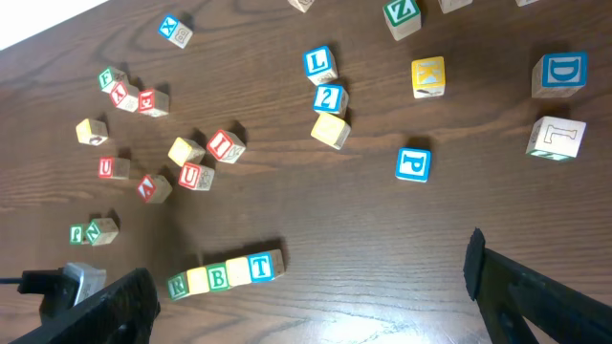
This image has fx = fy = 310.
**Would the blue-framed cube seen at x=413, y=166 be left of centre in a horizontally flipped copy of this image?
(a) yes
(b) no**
a

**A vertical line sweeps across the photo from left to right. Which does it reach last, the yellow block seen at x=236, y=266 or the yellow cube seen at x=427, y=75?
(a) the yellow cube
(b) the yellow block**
a

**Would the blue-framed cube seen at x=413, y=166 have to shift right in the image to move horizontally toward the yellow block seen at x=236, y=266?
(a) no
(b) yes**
a

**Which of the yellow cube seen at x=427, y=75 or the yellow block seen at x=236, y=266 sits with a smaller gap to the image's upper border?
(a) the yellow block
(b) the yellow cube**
b

